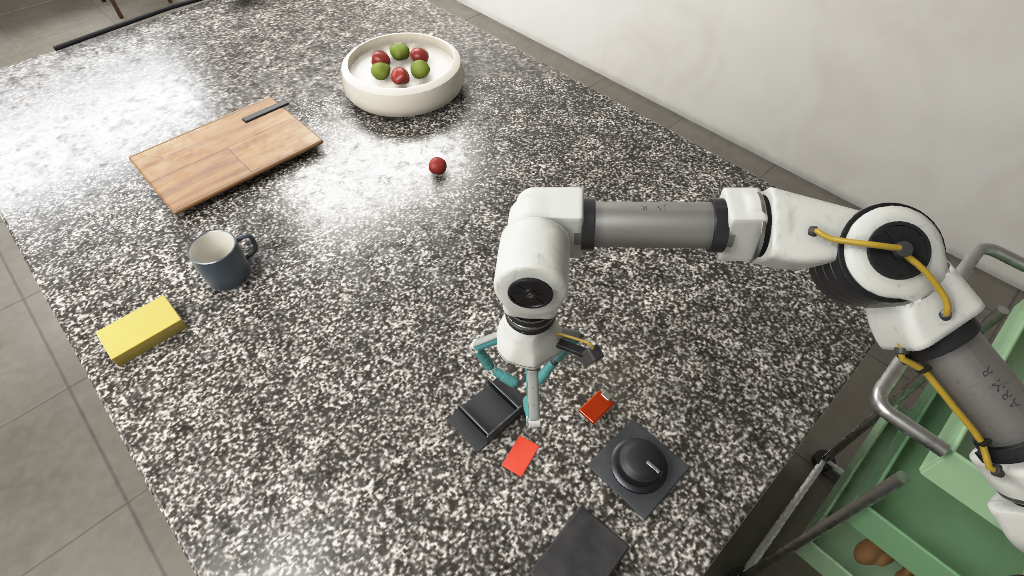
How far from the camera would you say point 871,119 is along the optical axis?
2.512 m

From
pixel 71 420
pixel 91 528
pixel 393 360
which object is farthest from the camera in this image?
pixel 71 420

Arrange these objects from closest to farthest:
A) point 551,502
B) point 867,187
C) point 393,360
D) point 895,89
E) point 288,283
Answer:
point 551,502, point 393,360, point 288,283, point 895,89, point 867,187

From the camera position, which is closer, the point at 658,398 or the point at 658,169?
the point at 658,398

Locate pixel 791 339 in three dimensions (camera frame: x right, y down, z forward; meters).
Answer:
(0.584, 0.108, 1.147)

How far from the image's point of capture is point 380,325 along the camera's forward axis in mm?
1165

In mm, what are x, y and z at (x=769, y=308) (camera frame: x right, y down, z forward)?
(562, 45, 1197)

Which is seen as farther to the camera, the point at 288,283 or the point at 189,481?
the point at 288,283

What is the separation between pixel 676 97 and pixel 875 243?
296.8cm

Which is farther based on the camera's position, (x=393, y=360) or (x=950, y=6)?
(x=950, y=6)

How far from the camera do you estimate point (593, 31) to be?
3.396 m

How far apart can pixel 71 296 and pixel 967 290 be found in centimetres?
156.7

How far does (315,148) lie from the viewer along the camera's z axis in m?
1.538

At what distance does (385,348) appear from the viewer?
112.9 centimetres

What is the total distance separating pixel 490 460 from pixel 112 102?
5.325ft

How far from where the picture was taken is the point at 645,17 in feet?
10.095

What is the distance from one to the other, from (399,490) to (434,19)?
170.8cm

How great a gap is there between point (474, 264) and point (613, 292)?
32.4 centimetres

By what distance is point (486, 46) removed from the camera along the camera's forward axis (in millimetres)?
1891

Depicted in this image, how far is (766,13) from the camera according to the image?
2.594 metres

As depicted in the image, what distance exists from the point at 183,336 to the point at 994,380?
1306 mm

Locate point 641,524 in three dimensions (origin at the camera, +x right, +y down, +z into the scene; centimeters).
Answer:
(21.6, 39.5, 91.6)

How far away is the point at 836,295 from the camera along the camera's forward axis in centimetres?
59.2
